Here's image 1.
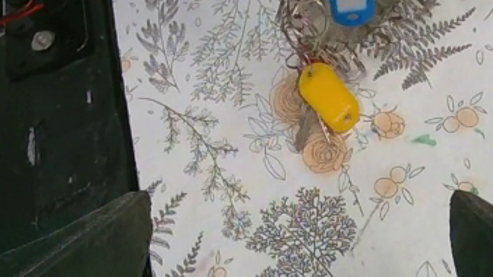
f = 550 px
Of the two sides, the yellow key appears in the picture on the right.
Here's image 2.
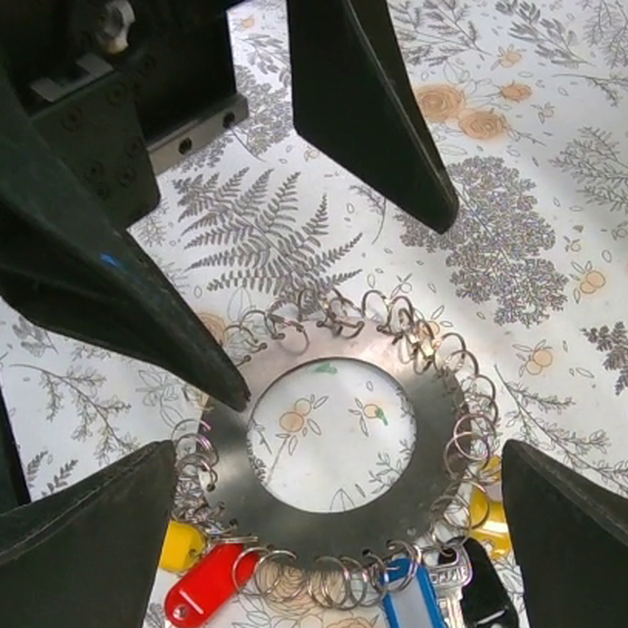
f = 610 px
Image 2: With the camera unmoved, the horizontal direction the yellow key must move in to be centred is right.
